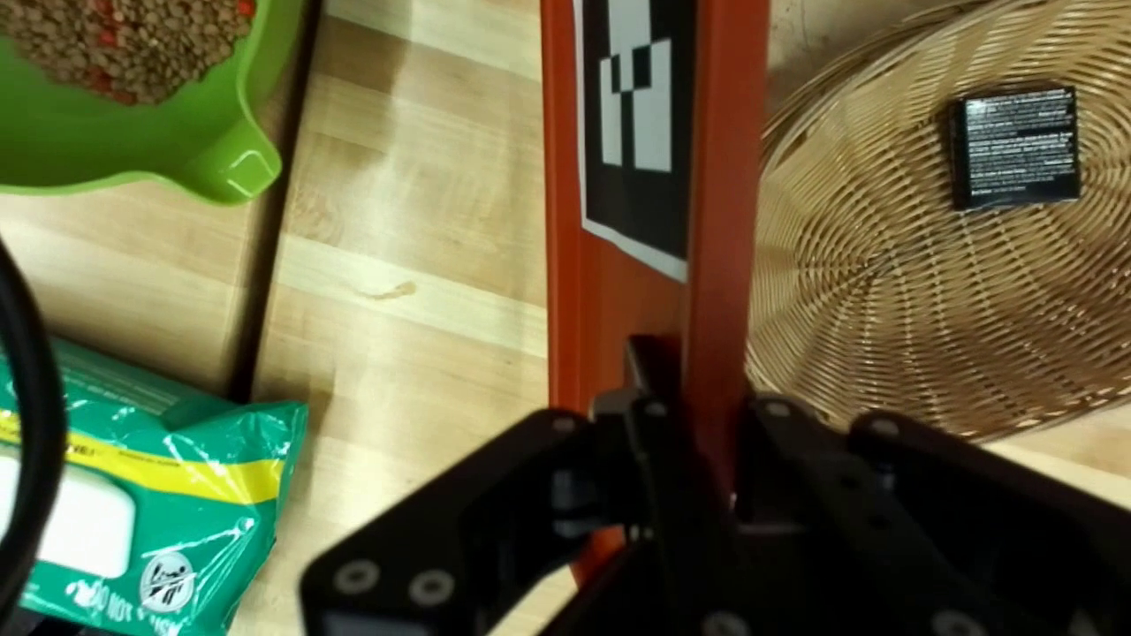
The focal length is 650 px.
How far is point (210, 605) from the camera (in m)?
0.339
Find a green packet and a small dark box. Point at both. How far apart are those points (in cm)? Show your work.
Green packet: at (177, 495), depth ≈ 31.6 cm
Small dark box: at (1020, 149), depth ≈ 27.1 cm
Offset in the image plane ≈ 41.0 cm
Depth offset = 31.6 − 27.1 = 4.5 cm
Distance = √(offset in the image plane² + depth offset²) = √(41.0² + 4.5²) = 41.2 cm
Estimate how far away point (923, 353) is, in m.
0.307
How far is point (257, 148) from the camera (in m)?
0.234
